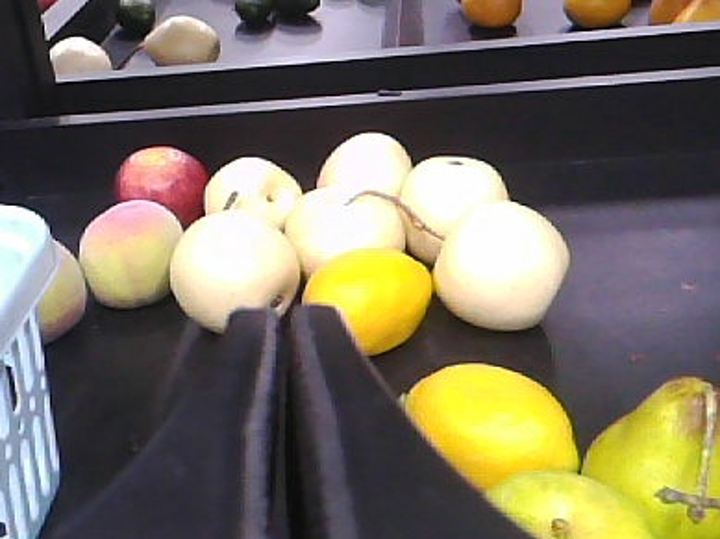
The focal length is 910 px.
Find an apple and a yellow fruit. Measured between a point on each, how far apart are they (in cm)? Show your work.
Apple: at (234, 262), depth ≈ 58.0 cm
Yellow fruit: at (382, 289), depth ≈ 55.5 cm
Difference across the image ≈ 9.2 cm
Depth difference = 58.0 - 55.5 = 2.5 cm
Distance = √(difference across the image² + depth difference²) = √(9.2² + 2.5²) = 9.5 cm
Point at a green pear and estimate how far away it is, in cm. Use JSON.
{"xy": [682, 441], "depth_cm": 38.3}
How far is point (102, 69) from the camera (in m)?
1.020
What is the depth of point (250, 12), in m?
1.258
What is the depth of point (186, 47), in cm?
106.1
